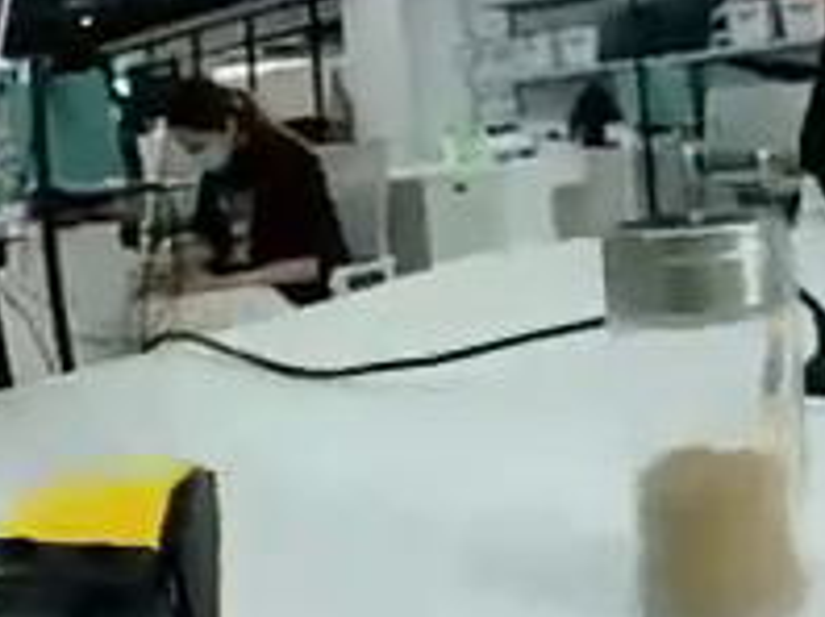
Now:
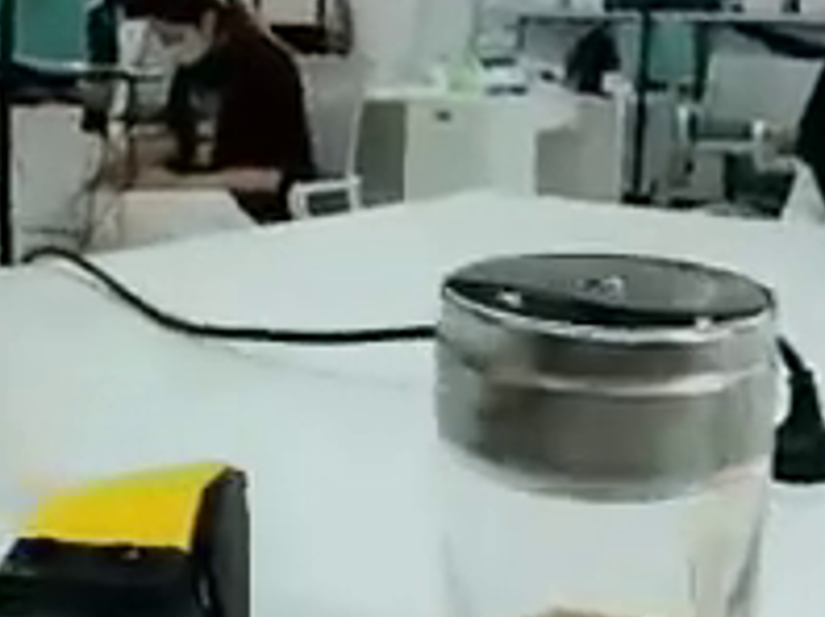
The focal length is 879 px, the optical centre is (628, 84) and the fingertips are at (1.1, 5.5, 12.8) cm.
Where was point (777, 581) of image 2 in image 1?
[821, 453]
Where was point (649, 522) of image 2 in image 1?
[732, 339]
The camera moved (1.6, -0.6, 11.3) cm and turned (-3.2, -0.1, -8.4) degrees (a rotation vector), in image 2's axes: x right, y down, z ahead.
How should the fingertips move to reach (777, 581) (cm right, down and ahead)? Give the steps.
Match in image 1: (821, 453)
Lens distortion: too large to triangulate
Depth ≈ 24.1 cm
Right of the camera ≈ 4.6 cm
Down from the camera ≈ 15.6 cm
Offset = (right, down, depth) − fingertips = (4.6, 15.6, 24.1) − (1.1, 5.5, 12.8) = (3.5, 10.1, 11.3) cm
Between the fingers? no
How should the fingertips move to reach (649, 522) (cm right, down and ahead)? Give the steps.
Match in image 1: (732, 339)
Lens distortion: too large to triangulate
Depth ≈ 11.2 cm
Right of the camera ≈ 0.3 cm
Down from the camera ≈ 6.1 cm
Offset = (right, down, depth) − fingertips = (0.3, 6.1, 11.2) − (1.1, 5.5, 12.8) = (-0.8, 0.6, -1.6) cm
Between the fingers? yes
